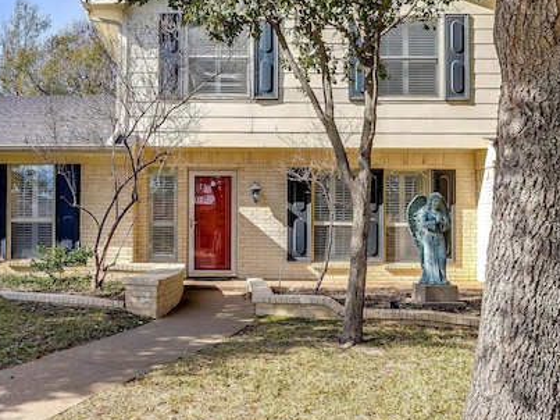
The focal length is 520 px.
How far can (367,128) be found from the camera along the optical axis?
19.5 feet

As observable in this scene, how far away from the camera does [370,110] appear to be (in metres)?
5.96

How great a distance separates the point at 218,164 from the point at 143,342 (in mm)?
5463

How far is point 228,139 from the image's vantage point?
1006 centimetres

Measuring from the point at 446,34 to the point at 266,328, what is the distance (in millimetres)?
7150

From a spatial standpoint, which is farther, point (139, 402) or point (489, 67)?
point (489, 67)

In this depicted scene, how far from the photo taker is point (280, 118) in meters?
10.2

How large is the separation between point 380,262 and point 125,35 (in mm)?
6757

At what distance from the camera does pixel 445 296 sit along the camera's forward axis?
8.15m

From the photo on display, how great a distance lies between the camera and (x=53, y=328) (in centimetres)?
606

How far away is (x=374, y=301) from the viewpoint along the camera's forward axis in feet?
27.9

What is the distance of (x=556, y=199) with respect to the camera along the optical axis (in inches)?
85.8

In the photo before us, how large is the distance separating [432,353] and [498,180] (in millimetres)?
3882

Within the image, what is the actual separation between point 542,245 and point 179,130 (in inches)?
320

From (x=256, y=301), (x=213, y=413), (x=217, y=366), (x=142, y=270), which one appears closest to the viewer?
(x=213, y=413)

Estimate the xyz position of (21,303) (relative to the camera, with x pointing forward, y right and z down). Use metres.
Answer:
(7.44, -3.87, 1.41)

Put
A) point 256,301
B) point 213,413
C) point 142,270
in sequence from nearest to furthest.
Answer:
1. point 213,413
2. point 256,301
3. point 142,270

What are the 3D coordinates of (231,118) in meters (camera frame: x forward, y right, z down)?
(10.05, -0.95, -1.75)

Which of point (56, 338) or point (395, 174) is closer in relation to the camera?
point (56, 338)

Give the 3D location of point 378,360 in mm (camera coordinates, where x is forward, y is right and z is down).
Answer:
(5383, 980, 1524)

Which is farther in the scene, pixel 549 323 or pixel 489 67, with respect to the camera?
pixel 489 67

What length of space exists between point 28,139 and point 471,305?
339 inches

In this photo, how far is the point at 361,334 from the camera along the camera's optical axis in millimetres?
6083
